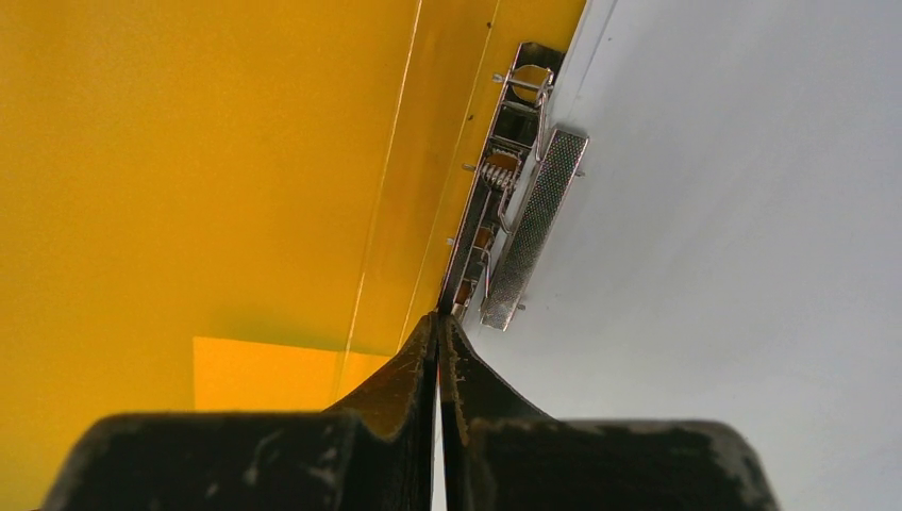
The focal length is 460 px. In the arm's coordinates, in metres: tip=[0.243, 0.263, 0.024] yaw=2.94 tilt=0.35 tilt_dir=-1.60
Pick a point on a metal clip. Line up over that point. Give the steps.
Metal clip: at (528, 228)
Going straight down, the gripper lands at: (440, 311)
Gap right in the image: about 0.026 m
Gap up in the image: about 0.034 m
Image right, in the arm's axes = (cos(yaw), sin(yaw)) = (cos(2.94), sin(2.94)) = (-0.980, 0.200)
Image up, in the arm's axes = (-sin(yaw), cos(yaw)) = (-0.200, -0.980)
Move = gap right * image right + gap up * image up = 0.026 * (-0.980, 0.200) + 0.034 * (-0.200, -0.980) = (-0.032, -0.028) m
Target = tip + move = (0.243, 0.263) + (-0.032, -0.028) = (0.211, 0.235) m
Distance to move = sqrt((-0.032)^2 + (-0.028)^2) = 0.043 m
Already lined up (within 0.02 m)? 0.043 >= 0.02, so no
